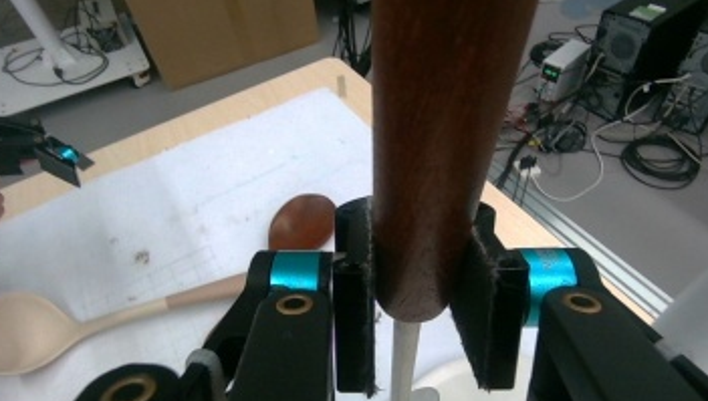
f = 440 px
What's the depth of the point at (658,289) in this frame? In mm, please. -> Approximately 1093mm.
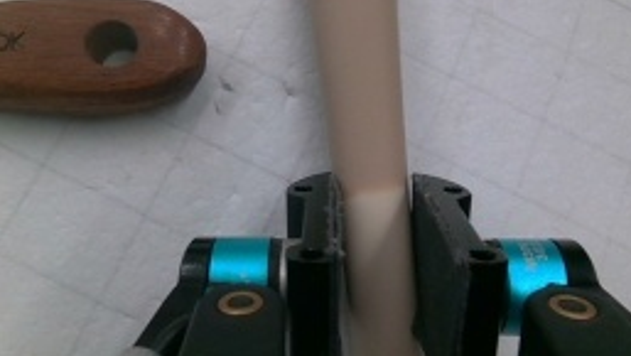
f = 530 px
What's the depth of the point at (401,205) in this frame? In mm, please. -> Approximately 89mm.
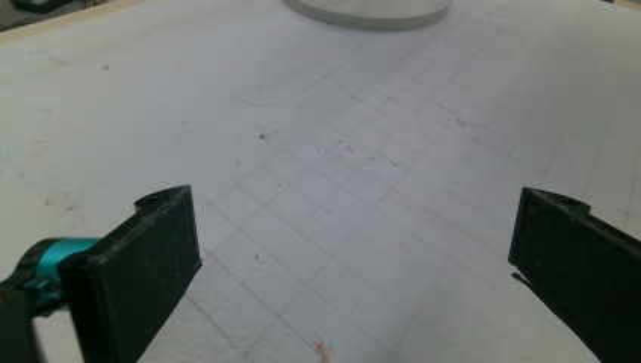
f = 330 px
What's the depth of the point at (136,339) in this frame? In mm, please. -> Approximately 63mm.
